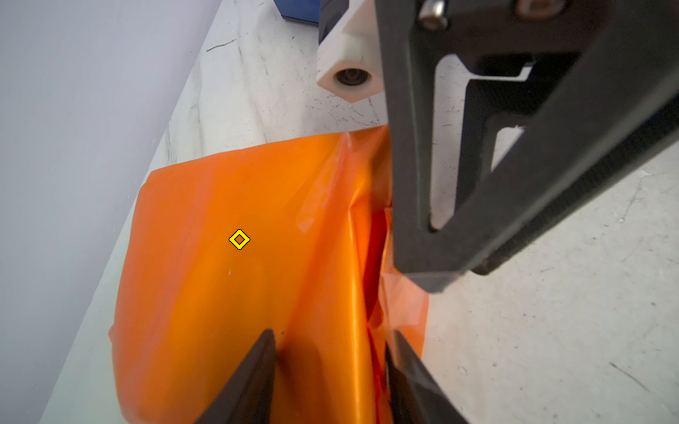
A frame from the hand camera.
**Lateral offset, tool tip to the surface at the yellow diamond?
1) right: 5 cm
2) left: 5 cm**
2) left: 5 cm

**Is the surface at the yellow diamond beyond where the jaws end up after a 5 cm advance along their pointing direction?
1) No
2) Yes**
1) No

